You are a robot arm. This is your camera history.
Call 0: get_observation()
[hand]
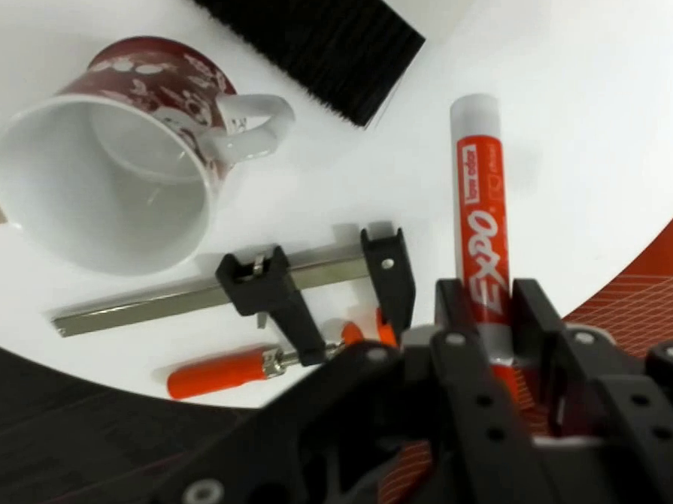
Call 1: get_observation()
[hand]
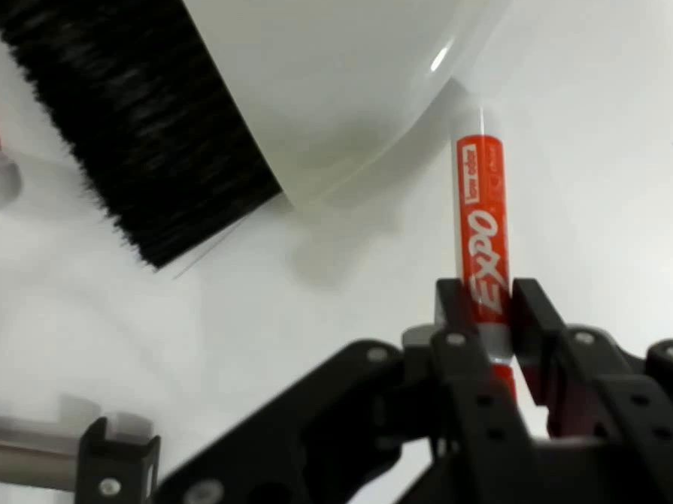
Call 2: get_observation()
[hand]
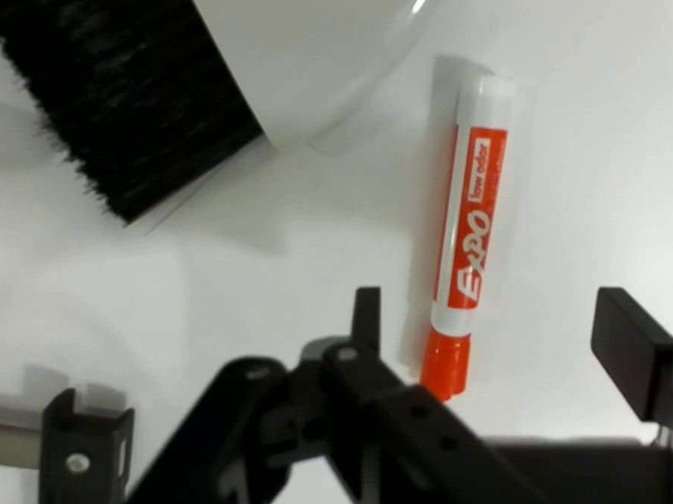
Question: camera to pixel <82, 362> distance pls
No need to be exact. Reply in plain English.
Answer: Roughly 22 cm from the viewpoint.

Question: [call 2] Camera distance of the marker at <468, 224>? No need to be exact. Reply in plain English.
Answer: Around 20 cm.

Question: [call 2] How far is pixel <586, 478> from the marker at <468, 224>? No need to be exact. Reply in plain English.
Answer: About 12 cm.

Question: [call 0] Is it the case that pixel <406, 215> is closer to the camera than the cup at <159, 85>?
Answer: Nope

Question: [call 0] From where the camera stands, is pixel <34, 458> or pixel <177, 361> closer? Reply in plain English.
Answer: Pixel <177, 361> is closer to the camera.

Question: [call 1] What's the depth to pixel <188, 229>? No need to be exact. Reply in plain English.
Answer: Somewhere near 21 cm.

